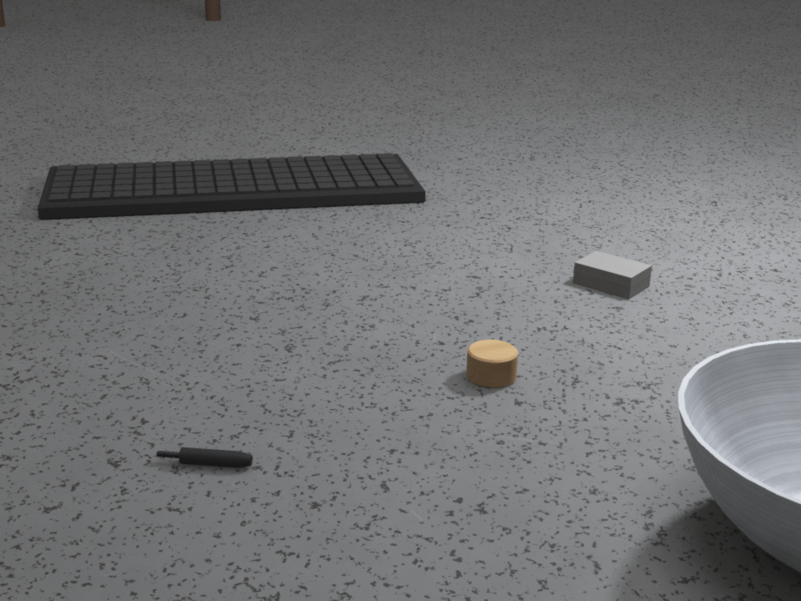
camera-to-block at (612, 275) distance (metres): 0.856
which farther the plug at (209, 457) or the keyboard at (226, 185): keyboard
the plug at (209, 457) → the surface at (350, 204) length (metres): 0.473
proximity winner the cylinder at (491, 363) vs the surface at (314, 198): cylinder at (491, 363)
